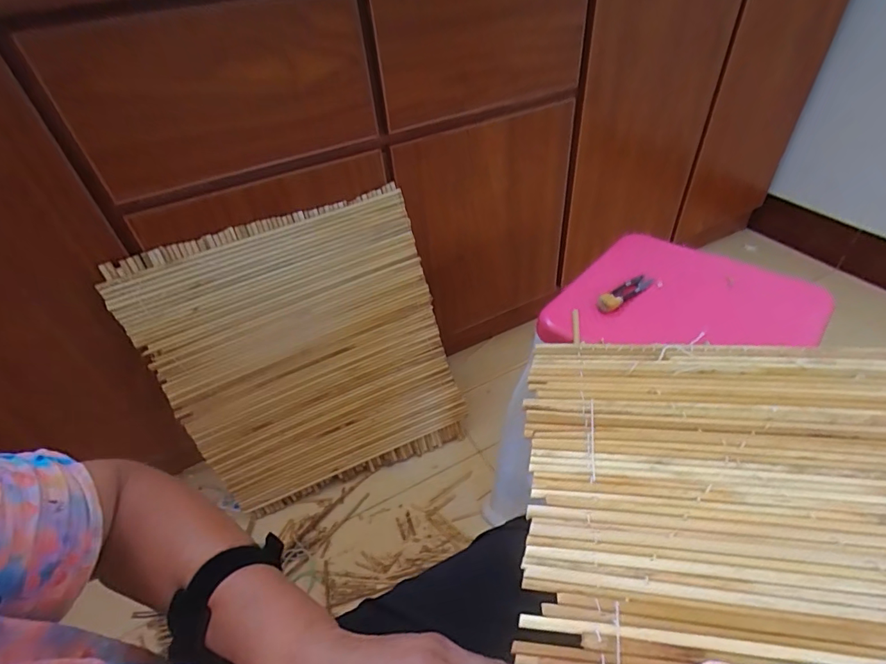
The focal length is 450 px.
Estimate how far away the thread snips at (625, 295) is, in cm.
55.8
